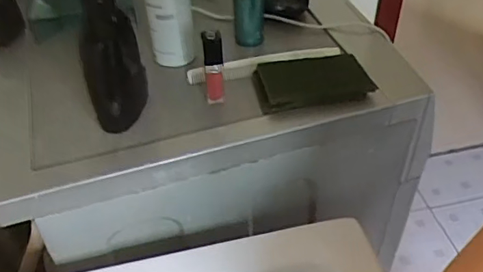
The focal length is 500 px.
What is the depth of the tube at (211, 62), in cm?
48.3
